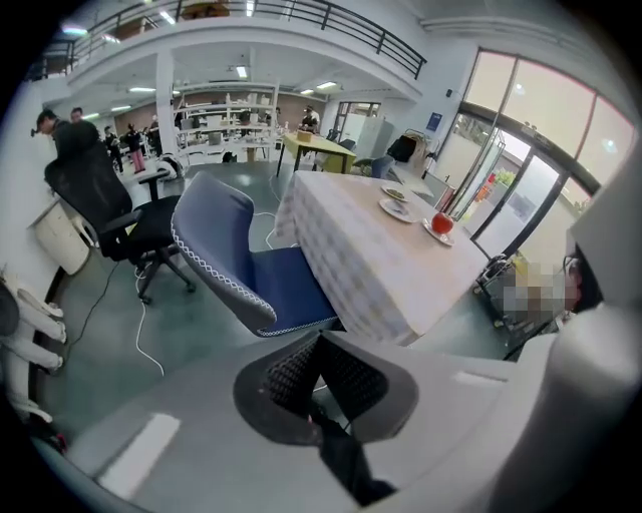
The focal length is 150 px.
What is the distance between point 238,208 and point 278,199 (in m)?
1.574

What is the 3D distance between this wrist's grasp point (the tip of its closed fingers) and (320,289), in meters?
0.495

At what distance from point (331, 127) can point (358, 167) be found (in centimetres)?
406.7

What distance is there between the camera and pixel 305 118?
401.9cm

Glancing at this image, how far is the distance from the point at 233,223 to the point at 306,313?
1.242 ft

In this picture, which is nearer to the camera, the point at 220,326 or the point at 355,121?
the point at 220,326

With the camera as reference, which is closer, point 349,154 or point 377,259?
point 377,259

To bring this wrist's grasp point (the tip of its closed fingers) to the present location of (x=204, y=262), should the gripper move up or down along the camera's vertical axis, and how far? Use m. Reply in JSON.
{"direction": "up", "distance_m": 0.042}

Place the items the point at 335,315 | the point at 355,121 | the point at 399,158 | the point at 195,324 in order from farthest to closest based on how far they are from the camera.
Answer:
the point at 355,121 > the point at 399,158 > the point at 195,324 > the point at 335,315

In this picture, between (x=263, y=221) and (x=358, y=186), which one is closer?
(x=358, y=186)

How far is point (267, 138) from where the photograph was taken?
290.6 cm

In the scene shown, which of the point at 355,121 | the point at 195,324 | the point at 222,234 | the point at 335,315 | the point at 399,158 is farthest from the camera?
the point at 355,121

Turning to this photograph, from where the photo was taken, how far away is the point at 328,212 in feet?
1.353

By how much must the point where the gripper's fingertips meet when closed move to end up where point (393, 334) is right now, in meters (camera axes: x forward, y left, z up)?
(0.145, -0.132, -0.100)

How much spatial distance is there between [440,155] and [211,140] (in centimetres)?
528.5

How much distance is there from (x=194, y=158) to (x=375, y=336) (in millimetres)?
4629

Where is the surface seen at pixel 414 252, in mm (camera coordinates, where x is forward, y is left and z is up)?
(367, -251, 4)

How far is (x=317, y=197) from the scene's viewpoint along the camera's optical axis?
0.461 m

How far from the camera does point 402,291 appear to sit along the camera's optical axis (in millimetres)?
270

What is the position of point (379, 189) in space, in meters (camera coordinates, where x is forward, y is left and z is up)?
(0.664, -0.281, 0.310)

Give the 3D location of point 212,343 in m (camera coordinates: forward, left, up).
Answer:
(0.673, 0.613, -0.502)

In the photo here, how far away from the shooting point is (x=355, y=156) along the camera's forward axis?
1.489 metres

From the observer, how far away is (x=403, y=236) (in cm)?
41.0

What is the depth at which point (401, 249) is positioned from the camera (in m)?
0.362

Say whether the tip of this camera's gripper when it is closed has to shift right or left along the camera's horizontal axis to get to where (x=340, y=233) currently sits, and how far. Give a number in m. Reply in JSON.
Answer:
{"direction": "right", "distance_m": 0.041}

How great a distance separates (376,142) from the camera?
12.536 ft

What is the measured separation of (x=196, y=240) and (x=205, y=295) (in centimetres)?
90.9
